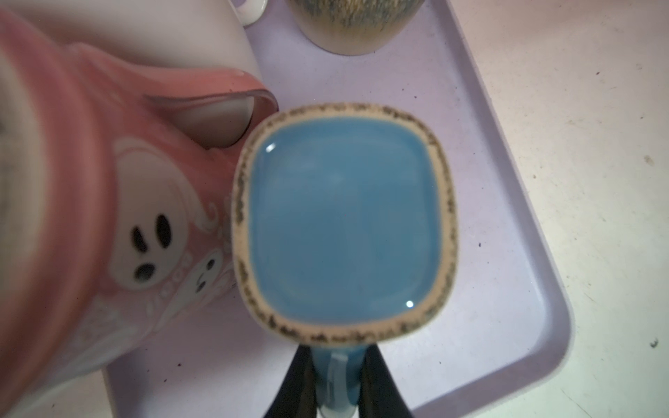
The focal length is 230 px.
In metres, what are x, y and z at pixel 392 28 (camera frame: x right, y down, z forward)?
(0.033, -0.099, 0.140)

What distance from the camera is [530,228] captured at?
0.15m

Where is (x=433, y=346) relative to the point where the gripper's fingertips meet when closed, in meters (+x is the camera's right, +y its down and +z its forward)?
(0.063, 0.034, 0.056)

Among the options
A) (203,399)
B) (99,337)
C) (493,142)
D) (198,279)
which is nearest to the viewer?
(99,337)

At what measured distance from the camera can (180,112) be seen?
0.07 metres

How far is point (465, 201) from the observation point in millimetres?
160

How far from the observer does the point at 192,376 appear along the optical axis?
0.14 meters

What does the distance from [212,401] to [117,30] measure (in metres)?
0.17

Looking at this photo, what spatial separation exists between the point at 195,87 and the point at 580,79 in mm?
256

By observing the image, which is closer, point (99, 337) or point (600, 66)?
point (99, 337)

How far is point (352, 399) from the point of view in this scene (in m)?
0.08

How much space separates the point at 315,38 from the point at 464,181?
0.438 ft

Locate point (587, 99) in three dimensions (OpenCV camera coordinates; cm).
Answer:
(18.8, -7.5, 17.5)

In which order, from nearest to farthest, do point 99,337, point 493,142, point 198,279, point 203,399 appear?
point 99,337 < point 198,279 < point 203,399 < point 493,142

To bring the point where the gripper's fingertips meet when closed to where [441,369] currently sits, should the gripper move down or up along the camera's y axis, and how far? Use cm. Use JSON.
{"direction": "down", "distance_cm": 4.7}

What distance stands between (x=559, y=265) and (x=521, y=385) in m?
0.08

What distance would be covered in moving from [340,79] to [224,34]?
0.08 metres

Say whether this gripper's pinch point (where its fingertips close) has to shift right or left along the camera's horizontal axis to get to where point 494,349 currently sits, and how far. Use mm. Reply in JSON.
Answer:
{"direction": "right", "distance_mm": 102}

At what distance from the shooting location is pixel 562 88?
17.5 centimetres

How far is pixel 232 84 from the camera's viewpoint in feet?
0.30

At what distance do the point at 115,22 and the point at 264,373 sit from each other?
16.7 centimetres

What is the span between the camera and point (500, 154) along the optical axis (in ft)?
0.52

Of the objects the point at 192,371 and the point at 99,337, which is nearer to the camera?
the point at 99,337

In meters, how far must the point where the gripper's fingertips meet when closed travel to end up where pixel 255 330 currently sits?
0.07

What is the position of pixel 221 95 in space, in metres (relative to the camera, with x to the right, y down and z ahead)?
(-0.043, -0.038, 0.086)

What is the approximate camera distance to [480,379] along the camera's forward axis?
0.487ft

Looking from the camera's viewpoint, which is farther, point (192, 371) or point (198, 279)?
point (192, 371)
